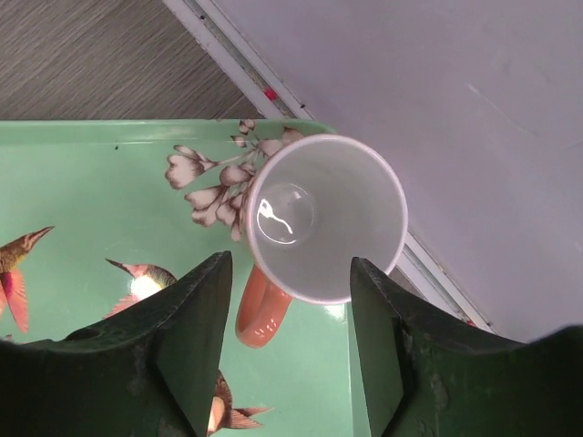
Compare the depth of the white cup near (x=324, y=218) and the surface at (x=222, y=272); which is closer to the camera?
The surface at (x=222, y=272).
How far into the scene is the surface at (x=137, y=23), counting from the camera?
26 centimetres.
If I'm looking through this camera, how far away is the surface at (x=255, y=394)?
29 centimetres.
Would you say the surface at (x=327, y=382) is behind the surface at (x=326, y=91), depth-wise, from the camera's view? Write 1 for yes and 0 for no.
1
Give me the depth of the surface at (x=248, y=365).
28 centimetres.
